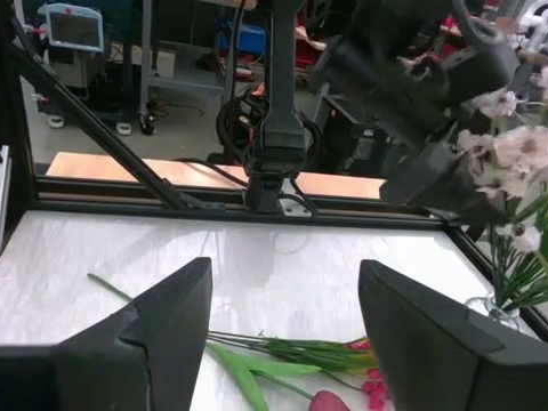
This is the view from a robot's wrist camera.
hand move to the long leaf near (230, 359): 0.035 m left, 0.225 m down, 0.206 m forward
